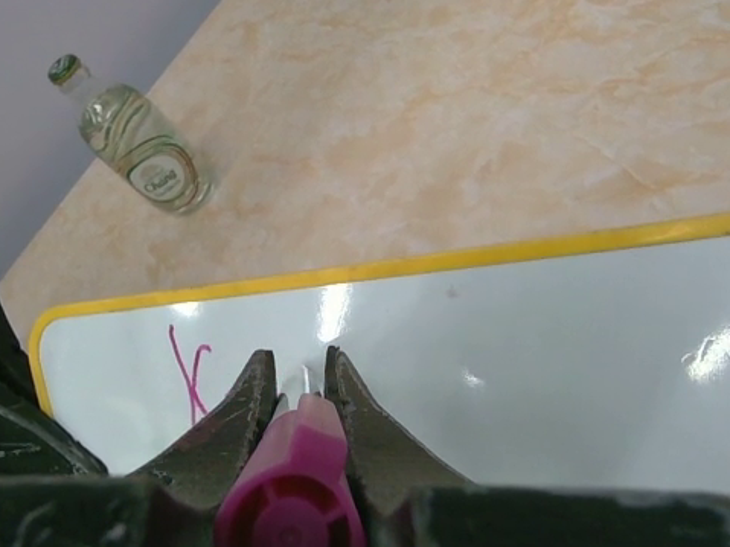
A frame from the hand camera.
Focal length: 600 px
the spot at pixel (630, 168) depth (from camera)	407 mm
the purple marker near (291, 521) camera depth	65 mm
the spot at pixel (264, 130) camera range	579 mm
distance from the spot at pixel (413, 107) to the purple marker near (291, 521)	481 mm
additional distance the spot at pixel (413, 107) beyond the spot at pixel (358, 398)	396 mm
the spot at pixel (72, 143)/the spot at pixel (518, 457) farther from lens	The spot at pixel (72, 143)
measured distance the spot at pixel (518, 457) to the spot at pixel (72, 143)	688 mm
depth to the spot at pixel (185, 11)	770 mm
